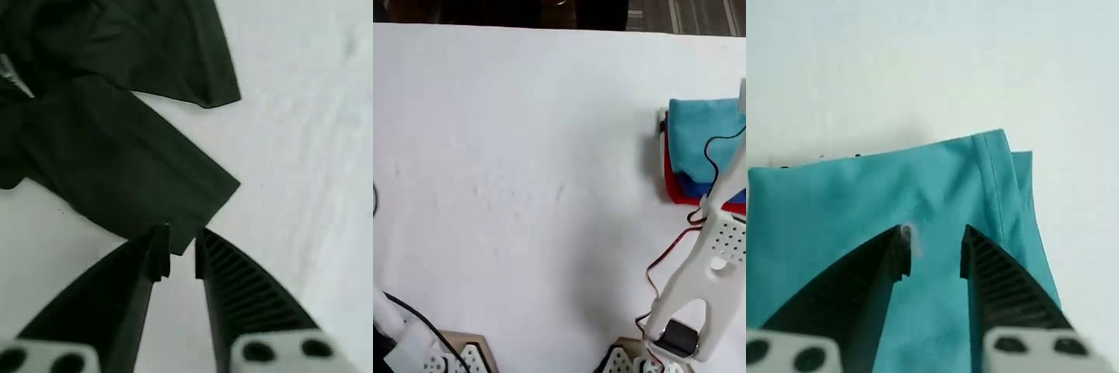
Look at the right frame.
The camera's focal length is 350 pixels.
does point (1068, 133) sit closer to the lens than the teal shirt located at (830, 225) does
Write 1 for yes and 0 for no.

0

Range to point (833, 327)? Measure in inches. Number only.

3

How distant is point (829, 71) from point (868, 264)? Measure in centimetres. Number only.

21

